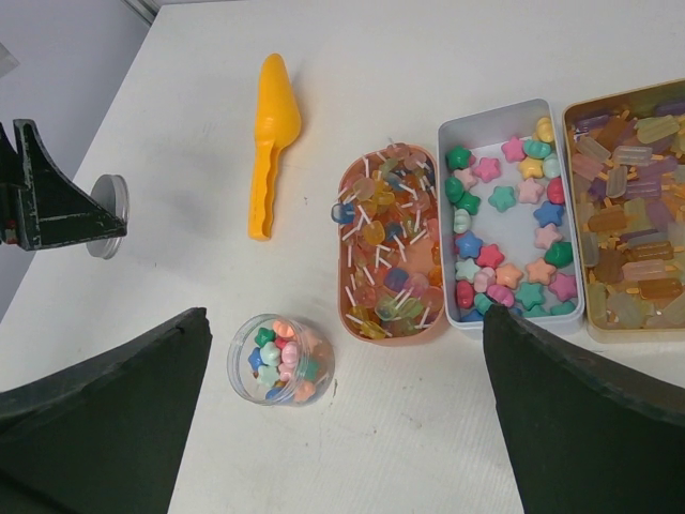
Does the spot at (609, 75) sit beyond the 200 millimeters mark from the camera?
yes
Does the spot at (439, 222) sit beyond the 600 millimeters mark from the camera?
no
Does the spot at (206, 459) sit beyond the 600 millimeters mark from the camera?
no
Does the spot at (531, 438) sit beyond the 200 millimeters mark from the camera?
no
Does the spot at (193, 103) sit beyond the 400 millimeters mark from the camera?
yes
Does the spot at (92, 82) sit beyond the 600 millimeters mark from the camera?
yes
